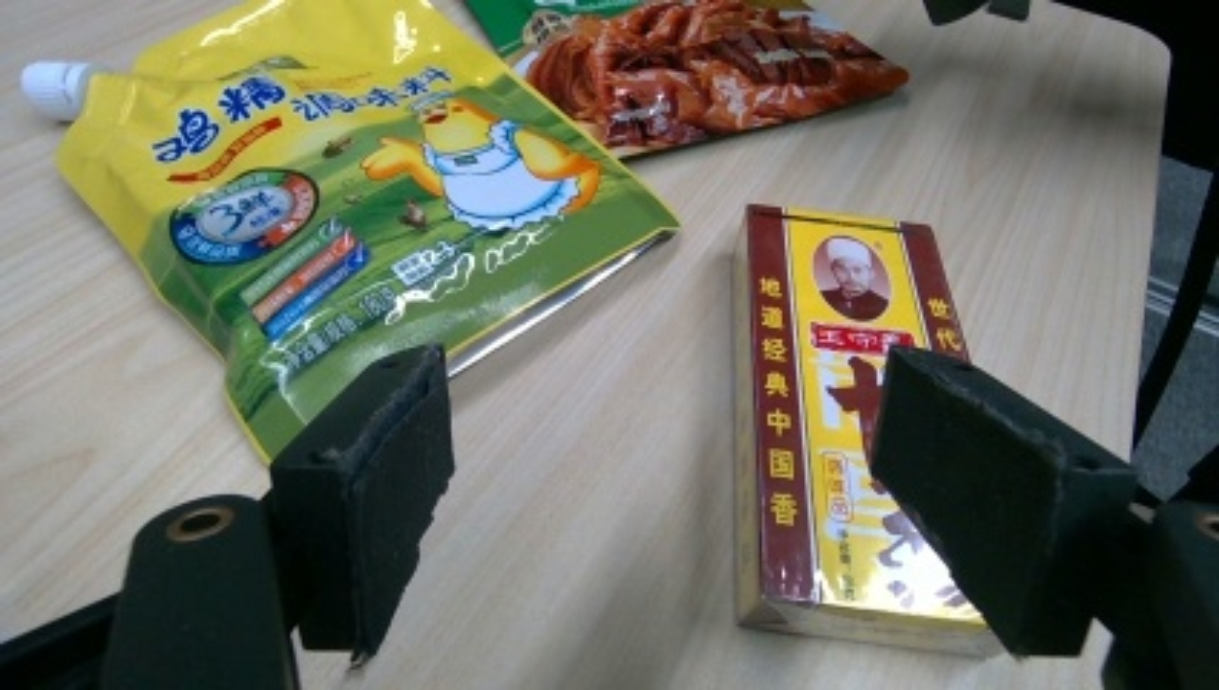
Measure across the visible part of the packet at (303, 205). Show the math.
Actual span ≈ 14.5 cm
Endpoints: (164, 297), (508, 72)
Apparent span = √((508 − 164)² + (297 − 72)²) = 411 px
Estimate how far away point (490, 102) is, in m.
0.229
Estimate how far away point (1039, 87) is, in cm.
29.1
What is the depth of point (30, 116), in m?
0.234
